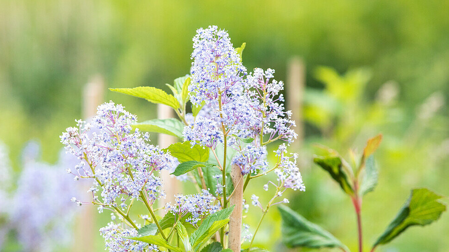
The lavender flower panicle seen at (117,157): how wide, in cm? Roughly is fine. Probably around 6cm.
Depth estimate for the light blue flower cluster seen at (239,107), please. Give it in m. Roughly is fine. The depth is 0.54m.
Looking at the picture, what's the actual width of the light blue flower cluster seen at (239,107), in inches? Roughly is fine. Around 3in across.
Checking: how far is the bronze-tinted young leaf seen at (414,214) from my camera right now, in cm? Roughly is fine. Close to 74cm.
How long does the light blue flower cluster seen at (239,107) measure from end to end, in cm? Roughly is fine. I'd say 14cm.
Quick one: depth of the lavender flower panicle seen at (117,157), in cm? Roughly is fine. Roughly 54cm.
